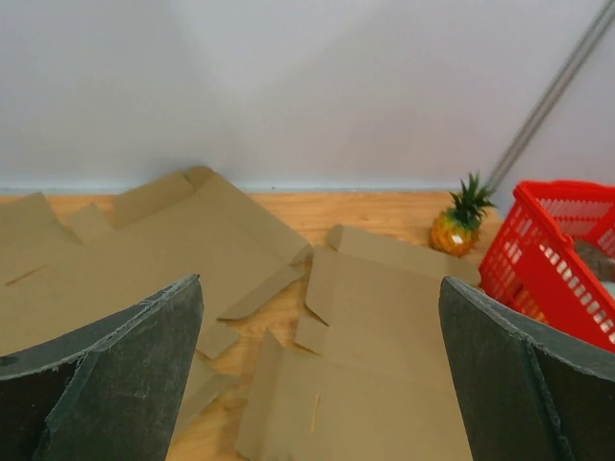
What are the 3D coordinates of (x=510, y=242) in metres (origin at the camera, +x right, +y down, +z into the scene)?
(0.375, 0.022, 0.748)

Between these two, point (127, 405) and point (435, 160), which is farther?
point (435, 160)

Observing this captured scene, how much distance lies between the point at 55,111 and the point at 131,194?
0.581 feet

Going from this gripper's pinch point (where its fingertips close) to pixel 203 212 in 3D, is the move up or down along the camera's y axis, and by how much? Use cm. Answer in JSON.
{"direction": "up", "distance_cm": 5.4}

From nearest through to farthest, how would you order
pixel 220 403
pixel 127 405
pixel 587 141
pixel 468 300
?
pixel 127 405 < pixel 468 300 < pixel 220 403 < pixel 587 141

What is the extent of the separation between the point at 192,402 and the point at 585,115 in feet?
3.23

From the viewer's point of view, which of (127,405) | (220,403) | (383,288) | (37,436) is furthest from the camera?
(383,288)

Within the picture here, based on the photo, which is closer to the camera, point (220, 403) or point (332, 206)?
point (220, 403)

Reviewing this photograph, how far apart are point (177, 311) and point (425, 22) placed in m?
0.81

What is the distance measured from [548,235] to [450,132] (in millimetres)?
414

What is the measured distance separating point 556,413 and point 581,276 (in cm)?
63.8

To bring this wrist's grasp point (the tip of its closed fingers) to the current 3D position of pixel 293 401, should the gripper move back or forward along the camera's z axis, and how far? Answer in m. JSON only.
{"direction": "forward", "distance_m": 0.453}

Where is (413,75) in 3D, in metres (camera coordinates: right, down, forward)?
(0.218, -0.318, 0.842)

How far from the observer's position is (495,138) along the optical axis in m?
1.04

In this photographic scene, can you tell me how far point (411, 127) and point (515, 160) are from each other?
0.35m

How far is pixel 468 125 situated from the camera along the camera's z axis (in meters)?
0.98

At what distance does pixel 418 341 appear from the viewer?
2.391ft

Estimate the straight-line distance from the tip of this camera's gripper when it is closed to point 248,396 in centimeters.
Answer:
50.1

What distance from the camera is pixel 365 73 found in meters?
0.81

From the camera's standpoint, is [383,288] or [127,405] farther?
[383,288]

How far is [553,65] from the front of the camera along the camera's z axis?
91.9 centimetres

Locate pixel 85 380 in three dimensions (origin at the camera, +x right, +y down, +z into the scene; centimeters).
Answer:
(-4.1, 2.8, 7.7)

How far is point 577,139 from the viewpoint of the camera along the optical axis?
92.4 cm

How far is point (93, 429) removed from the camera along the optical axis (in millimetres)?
80

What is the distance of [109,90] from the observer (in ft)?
2.31

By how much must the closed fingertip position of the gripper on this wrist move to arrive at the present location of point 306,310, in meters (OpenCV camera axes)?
(-0.006, 0.121, 0.574)

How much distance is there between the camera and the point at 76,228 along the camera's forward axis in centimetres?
70.8
